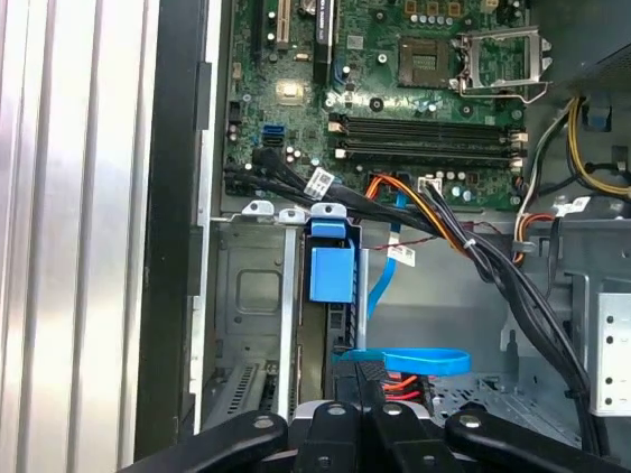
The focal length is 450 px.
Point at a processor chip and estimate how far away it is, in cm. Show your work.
Location: (424, 66)
Opposite edges: (399, 62), (450, 63)
Apparent size = sqrt((450 - 399)**2 + (63 - 62)**2) = 51 px
Actual size ~ 4.2 cm
Depth = focal length * actual size / apparent size = 450 * 4.2 / 51 = 37.1 cm
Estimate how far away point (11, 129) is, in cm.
36.5
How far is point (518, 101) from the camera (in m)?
0.368
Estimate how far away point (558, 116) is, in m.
0.379
